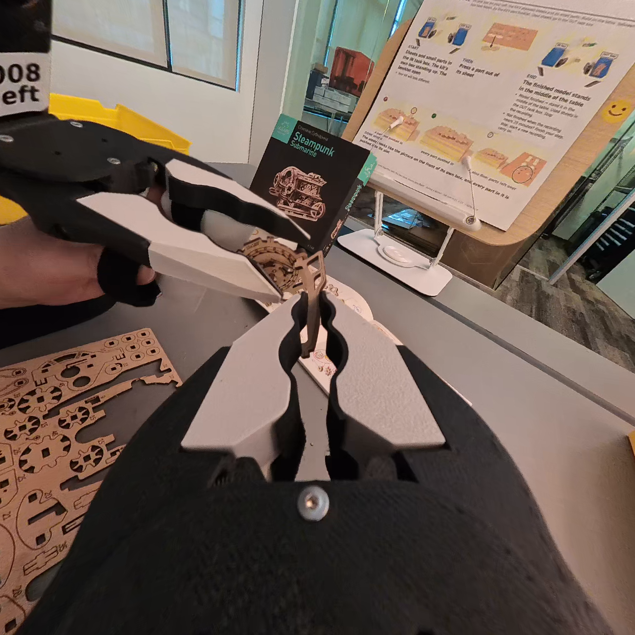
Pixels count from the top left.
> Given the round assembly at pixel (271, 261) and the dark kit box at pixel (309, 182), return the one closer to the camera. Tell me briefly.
The round assembly, by the look of it.
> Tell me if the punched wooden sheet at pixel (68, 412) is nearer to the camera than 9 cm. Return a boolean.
False
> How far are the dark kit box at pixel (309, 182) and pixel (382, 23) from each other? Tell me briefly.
It's about 542.0 cm.
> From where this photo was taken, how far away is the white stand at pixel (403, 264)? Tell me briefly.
It's roughly 53.1 cm from the lens.
